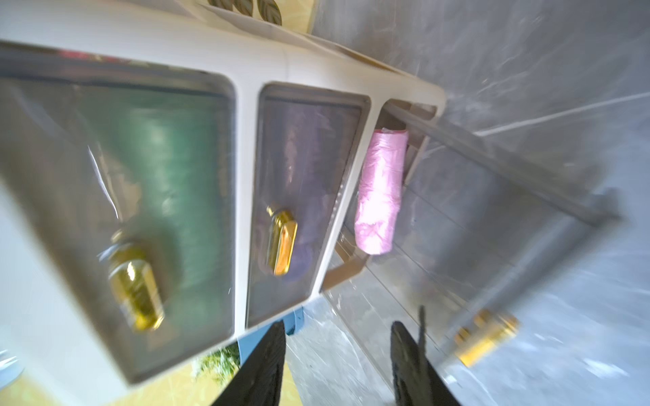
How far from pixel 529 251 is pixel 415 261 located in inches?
3.71

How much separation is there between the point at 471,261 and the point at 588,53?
0.142 m

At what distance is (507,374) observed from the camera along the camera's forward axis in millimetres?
183

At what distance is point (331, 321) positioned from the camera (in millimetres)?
385

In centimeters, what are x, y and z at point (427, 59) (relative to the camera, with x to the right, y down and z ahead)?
(8.2, -11.5, 19.4)

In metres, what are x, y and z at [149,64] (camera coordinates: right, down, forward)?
(-0.058, -0.042, 0.073)

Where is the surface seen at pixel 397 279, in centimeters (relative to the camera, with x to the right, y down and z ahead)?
(7.6, 8.0, 25.7)

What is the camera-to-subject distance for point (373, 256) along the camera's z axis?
0.282m

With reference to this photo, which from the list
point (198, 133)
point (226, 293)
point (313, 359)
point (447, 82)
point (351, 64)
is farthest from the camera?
point (313, 359)

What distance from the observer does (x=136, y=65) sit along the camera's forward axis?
0.236 ft

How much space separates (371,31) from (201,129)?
0.717 feet

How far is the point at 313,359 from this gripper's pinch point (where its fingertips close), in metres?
0.443

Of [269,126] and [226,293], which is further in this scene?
[226,293]

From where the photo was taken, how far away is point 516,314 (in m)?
0.172

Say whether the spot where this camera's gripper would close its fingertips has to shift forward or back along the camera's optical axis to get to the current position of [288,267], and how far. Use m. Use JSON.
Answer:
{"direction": "forward", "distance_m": 0.076}

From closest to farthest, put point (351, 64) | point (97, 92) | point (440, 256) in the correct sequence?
point (97, 92)
point (351, 64)
point (440, 256)

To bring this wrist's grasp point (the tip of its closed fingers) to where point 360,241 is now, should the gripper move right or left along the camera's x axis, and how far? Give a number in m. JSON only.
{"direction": "right", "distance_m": 0.028}

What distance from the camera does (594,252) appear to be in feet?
0.443

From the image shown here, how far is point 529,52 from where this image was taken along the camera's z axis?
5.66 inches

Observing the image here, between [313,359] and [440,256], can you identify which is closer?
[440,256]

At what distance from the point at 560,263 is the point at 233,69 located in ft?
0.701

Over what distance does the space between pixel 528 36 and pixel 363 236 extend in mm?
173

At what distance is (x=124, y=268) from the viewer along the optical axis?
100 mm

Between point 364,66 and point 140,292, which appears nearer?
point 140,292

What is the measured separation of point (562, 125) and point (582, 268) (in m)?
0.083

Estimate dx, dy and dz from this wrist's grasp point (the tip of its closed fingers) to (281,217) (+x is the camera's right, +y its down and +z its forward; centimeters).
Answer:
(-3.2, -4.3, 5.2)

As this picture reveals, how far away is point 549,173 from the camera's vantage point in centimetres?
14.5
